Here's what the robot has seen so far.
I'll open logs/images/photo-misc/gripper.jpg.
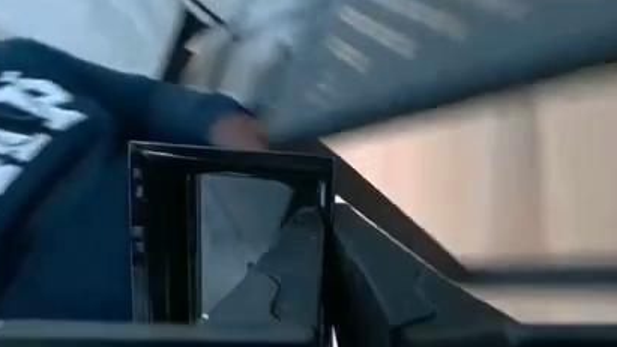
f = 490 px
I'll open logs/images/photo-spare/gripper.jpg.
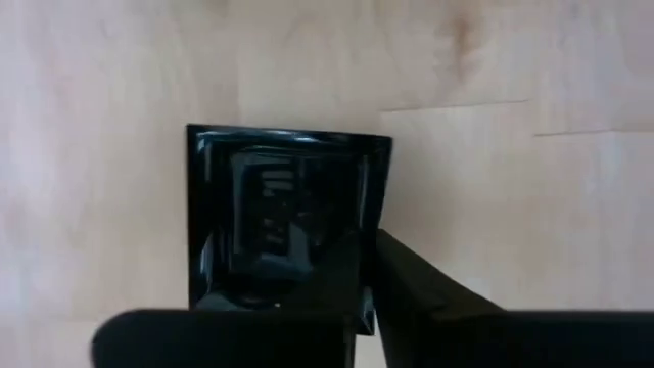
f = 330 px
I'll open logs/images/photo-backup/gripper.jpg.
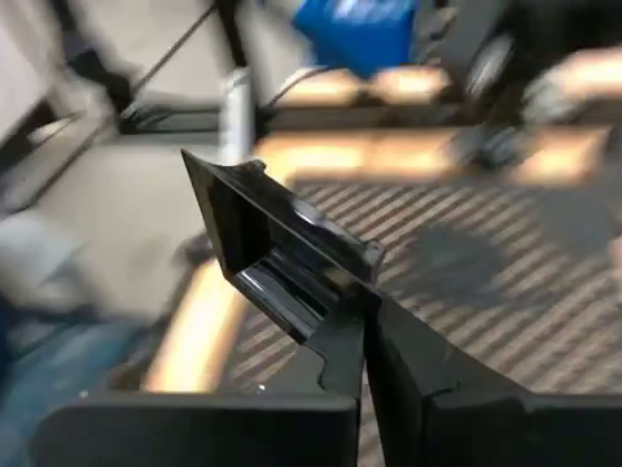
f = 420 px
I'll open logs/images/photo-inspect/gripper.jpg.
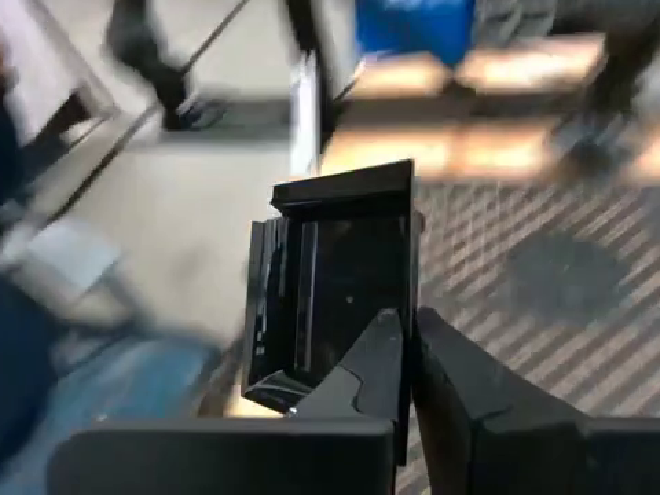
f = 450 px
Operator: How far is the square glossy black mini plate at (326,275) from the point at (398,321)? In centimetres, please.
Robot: 4.7 centimeters
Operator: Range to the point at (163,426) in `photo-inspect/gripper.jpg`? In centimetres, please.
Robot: 3.6 centimeters
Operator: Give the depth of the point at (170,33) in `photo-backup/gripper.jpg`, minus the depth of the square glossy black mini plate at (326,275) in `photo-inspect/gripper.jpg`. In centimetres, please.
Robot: 299.9 centimeters
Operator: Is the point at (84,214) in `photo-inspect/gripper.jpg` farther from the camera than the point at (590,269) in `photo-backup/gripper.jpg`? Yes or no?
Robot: yes
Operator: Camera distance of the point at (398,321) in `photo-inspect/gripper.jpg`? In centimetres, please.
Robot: 9.6 centimeters
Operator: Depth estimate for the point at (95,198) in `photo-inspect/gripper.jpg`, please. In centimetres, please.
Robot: 202.5 centimeters
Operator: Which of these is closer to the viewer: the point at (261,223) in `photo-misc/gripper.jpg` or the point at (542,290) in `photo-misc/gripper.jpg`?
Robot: the point at (261,223) in `photo-misc/gripper.jpg`
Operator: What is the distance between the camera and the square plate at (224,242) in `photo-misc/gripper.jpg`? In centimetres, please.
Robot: 11.9 centimeters
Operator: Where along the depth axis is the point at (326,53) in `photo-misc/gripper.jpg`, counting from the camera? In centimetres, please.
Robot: 16.2 centimeters
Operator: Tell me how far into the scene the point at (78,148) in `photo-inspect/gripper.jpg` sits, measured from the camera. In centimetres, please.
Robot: 234.7 centimeters
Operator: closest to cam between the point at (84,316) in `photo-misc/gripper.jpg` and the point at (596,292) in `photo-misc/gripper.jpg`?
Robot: the point at (596,292) in `photo-misc/gripper.jpg`
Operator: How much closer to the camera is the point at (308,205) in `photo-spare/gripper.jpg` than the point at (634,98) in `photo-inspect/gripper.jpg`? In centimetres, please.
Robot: 37.8 centimeters
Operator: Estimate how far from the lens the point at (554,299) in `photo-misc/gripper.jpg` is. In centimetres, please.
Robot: 22.9 centimeters
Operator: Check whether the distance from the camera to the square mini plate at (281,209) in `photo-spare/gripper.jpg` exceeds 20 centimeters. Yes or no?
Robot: no
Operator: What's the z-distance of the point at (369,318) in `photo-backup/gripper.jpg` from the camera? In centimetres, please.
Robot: 8.8 centimeters
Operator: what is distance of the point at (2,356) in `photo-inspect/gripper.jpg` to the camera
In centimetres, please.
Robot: 57.5 centimeters
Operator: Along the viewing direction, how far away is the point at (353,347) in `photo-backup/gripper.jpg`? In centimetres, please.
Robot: 7.3 centimeters
